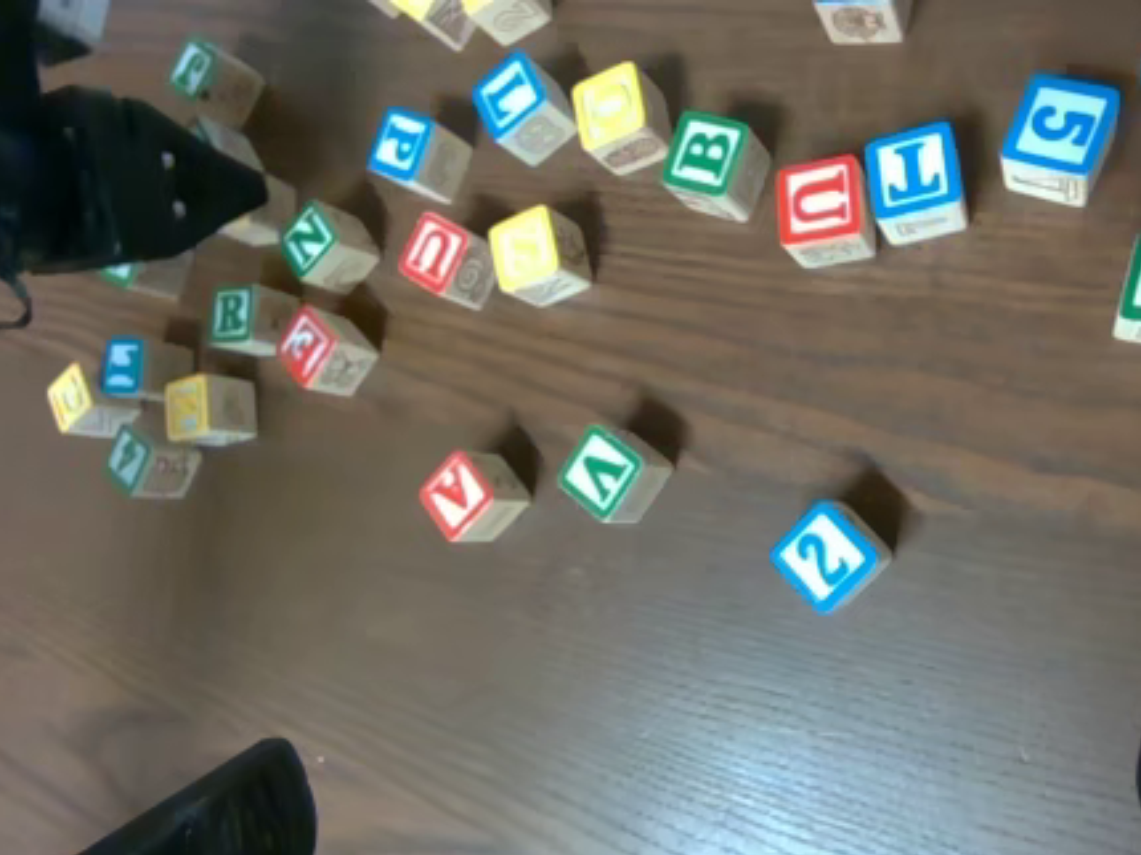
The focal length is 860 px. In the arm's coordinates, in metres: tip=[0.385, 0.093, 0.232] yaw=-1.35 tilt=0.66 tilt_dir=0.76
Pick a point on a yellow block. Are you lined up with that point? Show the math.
Yellow block: pixel (608, 94)
Going straight down, the gripper lands at: (944, 645)
Gap right in the picture ≈ -0.122 m
Gap up in the picture ≈ 0.221 m
Picture right, in the arm's axes = (cos(yaw), sin(yaw)) = (cos(-1.35), sin(-1.35)) = (0.219, -0.976)
Picture up, in the arm's axes = (-sin(yaw), cos(yaw)) = (0.976, 0.219)
Move = gap right × picture right + gap up × picture up = -0.122 × (0.219, -0.976) + 0.221 × (0.976, 0.219) = (0.189, 0.167) m
New position = tip + move = (0.385, 0.093) + (0.189, 0.167) = (0.574, 0.260) m
Length of the move = √(0.189² + 0.167²) = 0.252 m
Lined up (within 0.02 m)? 0.252 ≥ 0.02, so no
